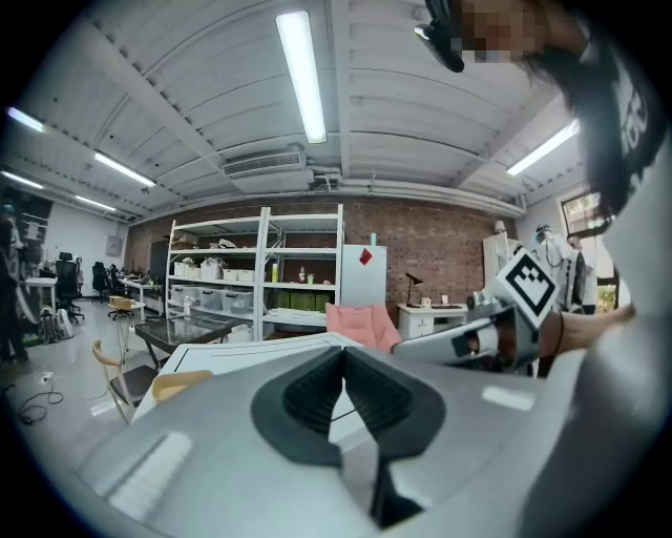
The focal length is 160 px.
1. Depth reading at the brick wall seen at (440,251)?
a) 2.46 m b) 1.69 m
a) 2.46 m
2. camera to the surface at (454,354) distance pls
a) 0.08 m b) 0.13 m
b) 0.13 m
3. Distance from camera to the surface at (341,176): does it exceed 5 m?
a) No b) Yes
a) No
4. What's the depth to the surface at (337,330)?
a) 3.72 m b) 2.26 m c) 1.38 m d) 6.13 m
c) 1.38 m
